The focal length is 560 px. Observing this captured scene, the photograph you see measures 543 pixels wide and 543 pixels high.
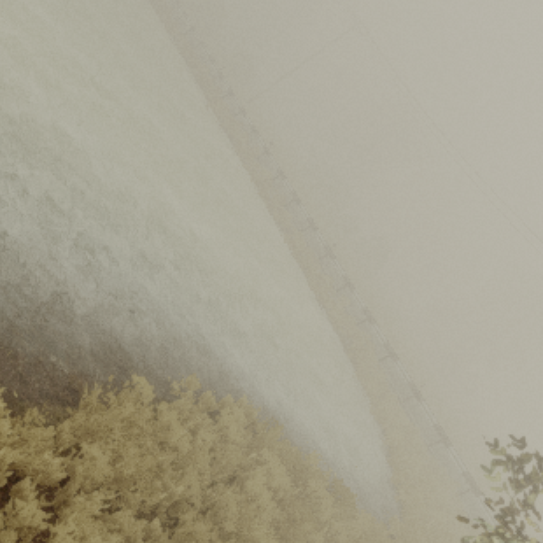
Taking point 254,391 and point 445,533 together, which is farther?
point 445,533

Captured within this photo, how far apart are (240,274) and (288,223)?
39.3 feet

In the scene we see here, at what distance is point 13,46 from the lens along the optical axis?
37.8ft

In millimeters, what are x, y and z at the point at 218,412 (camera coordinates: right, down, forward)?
(-969, 2379, 9710)

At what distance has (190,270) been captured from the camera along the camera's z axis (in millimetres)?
12962

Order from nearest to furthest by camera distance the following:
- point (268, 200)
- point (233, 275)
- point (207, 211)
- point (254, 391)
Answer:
point (254, 391)
point (233, 275)
point (207, 211)
point (268, 200)

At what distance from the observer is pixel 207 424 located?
817 cm

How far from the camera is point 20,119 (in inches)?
377

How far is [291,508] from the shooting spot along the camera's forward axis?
8.91m

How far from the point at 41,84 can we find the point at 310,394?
416 inches

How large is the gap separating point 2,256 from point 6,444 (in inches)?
112

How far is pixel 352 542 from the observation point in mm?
11250

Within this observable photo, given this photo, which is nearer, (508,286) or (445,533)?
(445,533)

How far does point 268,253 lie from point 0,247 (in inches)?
673

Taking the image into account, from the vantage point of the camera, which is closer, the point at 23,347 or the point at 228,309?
the point at 23,347

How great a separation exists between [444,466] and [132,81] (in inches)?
794

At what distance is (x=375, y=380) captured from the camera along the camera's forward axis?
23196mm

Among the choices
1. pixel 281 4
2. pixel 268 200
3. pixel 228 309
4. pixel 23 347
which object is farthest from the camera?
pixel 281 4

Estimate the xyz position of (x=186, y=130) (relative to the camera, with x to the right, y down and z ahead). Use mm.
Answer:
(-3738, -6141, 23666)

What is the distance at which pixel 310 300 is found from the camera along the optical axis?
24.5 m

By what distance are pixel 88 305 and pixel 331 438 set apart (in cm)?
914

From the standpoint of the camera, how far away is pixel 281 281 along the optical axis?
22.2 m
